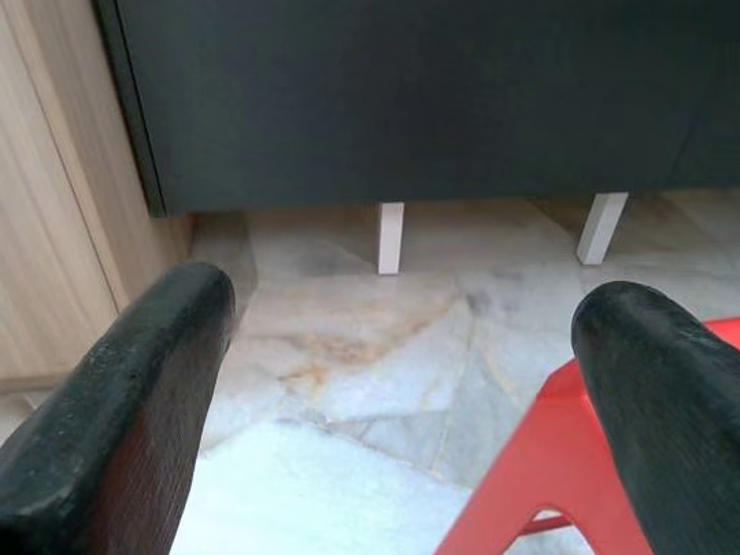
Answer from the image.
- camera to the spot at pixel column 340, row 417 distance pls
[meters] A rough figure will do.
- 0.81 m
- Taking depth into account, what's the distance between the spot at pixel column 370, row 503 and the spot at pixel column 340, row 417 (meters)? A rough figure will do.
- 0.14 m
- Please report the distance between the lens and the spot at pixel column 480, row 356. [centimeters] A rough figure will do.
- 91 cm
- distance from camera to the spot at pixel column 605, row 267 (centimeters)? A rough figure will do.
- 110 cm
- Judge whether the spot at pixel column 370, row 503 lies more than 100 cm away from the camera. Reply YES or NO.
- NO
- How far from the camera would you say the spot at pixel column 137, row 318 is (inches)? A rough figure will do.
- 3 in
